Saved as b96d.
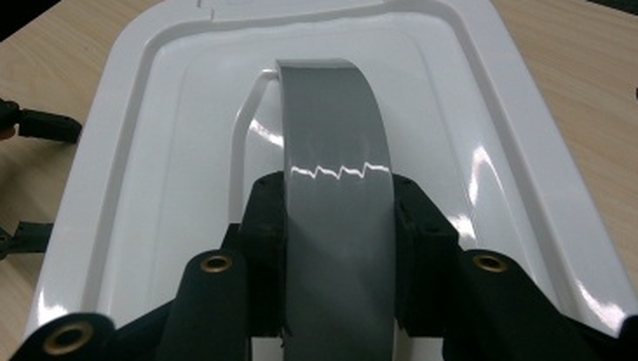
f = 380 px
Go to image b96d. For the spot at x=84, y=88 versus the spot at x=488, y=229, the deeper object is the spot at x=84, y=88.
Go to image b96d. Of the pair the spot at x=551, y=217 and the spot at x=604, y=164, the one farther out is the spot at x=604, y=164.
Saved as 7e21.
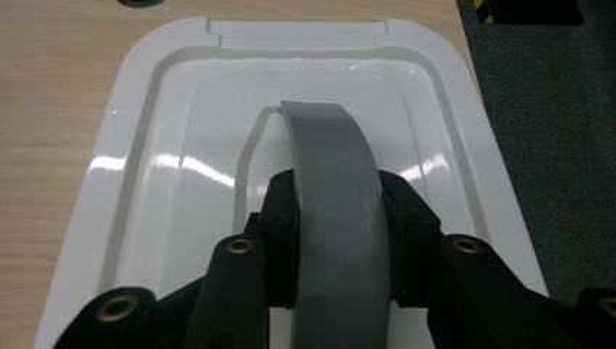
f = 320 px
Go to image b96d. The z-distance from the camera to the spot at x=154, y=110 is 6.3 inches.
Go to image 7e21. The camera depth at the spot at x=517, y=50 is 43.4 inches.
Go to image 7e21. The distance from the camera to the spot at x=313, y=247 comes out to 3.1 inches.
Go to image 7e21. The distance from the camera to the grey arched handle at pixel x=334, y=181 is 3.5 inches.
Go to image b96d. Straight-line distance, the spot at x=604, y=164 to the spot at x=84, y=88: 16.7 inches.
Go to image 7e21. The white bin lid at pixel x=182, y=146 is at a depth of 7.4 inches.
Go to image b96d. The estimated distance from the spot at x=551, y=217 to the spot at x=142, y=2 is 16.8 inches.
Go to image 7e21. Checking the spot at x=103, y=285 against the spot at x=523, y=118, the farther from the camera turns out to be the spot at x=523, y=118.
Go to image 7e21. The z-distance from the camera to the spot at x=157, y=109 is 7.8 inches.
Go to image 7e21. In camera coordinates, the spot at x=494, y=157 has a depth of 7.0 inches.
